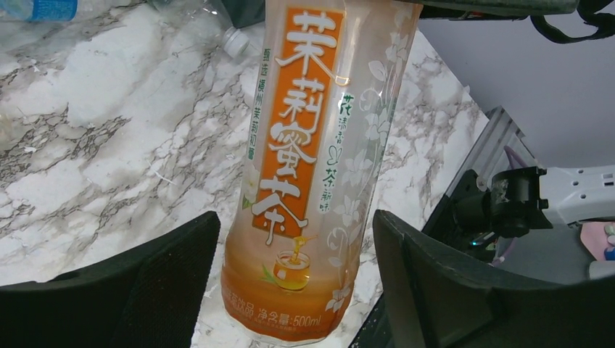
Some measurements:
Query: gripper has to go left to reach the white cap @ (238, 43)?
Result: Yes.
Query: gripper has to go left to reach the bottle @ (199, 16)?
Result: Yes.
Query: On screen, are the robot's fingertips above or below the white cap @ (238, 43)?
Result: Below.
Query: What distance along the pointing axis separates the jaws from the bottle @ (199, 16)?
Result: 14.0 in.
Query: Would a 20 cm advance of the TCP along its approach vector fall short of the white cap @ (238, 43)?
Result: Yes.
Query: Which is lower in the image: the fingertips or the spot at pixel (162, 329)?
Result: The spot at pixel (162, 329).
